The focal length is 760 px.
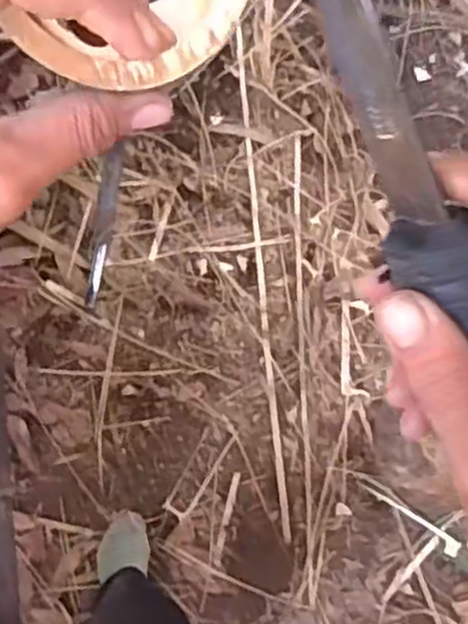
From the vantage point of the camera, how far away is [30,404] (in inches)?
58.29

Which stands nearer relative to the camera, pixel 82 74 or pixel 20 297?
pixel 82 74

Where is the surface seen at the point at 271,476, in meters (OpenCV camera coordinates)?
(0.070, 0.313, 1.450)

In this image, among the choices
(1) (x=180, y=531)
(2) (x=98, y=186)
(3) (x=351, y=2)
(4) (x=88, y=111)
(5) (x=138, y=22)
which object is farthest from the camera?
(3) (x=351, y=2)

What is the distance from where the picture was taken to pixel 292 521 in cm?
142.9

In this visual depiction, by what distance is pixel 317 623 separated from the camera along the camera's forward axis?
1366 millimetres

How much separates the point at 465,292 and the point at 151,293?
134.7cm

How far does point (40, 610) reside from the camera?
1.345 metres

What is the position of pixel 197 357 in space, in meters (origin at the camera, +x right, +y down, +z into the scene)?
(-0.073, 0.092, 1.538)

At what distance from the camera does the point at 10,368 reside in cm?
149.5

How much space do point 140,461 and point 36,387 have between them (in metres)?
0.251

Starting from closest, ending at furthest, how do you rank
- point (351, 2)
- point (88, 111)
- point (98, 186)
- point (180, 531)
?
point (88, 111) < point (180, 531) < point (98, 186) < point (351, 2)

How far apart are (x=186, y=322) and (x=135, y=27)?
4.394 ft

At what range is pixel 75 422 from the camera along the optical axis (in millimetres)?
1480

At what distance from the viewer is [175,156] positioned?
1658mm

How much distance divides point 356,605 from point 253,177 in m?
0.886

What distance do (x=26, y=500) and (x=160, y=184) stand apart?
0.700 meters

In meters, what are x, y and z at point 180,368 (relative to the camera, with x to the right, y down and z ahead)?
(-0.107, 0.112, 1.529)

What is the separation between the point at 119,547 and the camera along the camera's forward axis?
1371mm

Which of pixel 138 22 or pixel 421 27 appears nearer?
pixel 138 22

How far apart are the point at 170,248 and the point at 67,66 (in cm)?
136.3

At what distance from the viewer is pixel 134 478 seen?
1450 millimetres

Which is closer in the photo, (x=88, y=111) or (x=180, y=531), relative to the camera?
(x=88, y=111)
